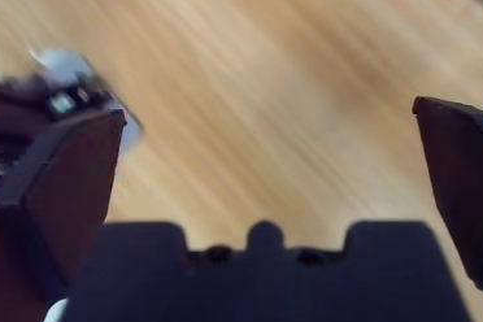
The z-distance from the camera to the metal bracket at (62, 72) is 35.8 centimetres.
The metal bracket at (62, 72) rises 3.8 centimetres from the table.
